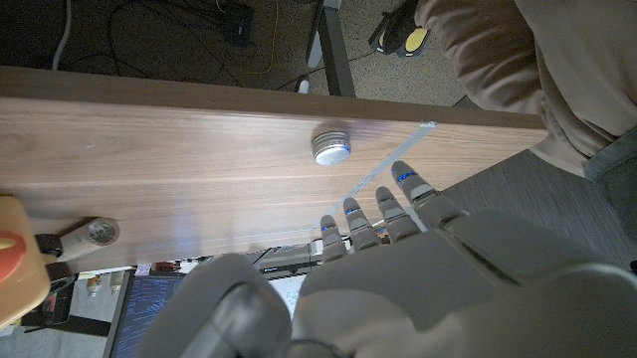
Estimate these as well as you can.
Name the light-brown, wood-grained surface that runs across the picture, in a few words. a wooden tabletop
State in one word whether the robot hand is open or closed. Open
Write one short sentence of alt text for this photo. A grey robotic hand reaches over a wooden table with a small round metallic object on it.
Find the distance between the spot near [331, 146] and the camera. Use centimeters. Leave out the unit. 20.5
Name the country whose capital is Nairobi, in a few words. Kenya
